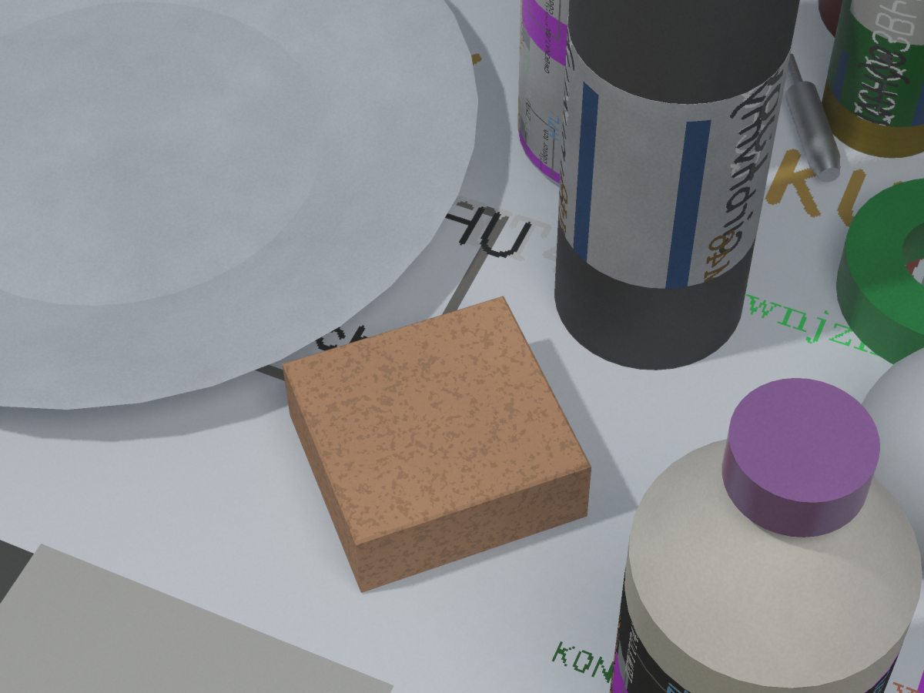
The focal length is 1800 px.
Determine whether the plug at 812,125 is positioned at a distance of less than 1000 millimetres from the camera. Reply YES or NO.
YES.
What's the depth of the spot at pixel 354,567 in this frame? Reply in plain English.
504 millimetres.
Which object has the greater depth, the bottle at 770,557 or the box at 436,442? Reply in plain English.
The box, by depth.
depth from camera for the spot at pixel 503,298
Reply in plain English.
Its depth is about 537 millimetres.
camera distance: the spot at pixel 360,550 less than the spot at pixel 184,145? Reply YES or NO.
YES.
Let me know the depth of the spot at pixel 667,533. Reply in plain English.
Estimated at 386 millimetres.
